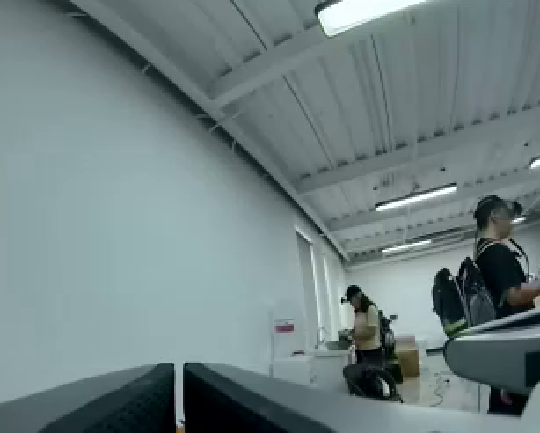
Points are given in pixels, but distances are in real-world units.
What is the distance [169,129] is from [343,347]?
275.3 centimetres

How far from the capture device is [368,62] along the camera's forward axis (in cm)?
199.4

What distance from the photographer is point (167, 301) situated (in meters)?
1.183

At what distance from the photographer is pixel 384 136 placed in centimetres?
288.7

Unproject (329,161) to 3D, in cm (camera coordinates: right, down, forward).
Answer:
(69.6, -63.2, 317.8)

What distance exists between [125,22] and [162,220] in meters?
1.150

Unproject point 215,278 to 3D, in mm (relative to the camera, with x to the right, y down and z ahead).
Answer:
(-329, 394, 1622)

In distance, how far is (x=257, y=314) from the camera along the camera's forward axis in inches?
80.44

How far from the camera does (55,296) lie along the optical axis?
0.666 meters

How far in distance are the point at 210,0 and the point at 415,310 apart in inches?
230.93

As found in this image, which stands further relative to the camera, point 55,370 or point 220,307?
point 220,307

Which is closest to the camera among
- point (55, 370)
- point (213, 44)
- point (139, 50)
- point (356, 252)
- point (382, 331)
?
point (55, 370)

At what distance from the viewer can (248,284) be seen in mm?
2029

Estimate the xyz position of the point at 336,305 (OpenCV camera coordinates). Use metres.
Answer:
(1.311, 1.640, 5.065)

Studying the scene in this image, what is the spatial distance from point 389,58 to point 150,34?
5.720 ft

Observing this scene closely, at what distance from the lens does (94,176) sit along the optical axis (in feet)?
3.141

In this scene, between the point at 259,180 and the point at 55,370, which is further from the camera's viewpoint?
the point at 259,180

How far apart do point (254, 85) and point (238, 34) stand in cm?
35.8

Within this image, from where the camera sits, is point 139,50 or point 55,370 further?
point 139,50

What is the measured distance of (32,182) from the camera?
2.242 ft

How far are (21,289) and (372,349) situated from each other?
2.939m

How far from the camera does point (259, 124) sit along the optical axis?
242.6cm

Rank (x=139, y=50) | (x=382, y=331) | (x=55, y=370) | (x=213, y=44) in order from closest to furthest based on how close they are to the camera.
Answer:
(x=55, y=370) → (x=139, y=50) → (x=213, y=44) → (x=382, y=331)
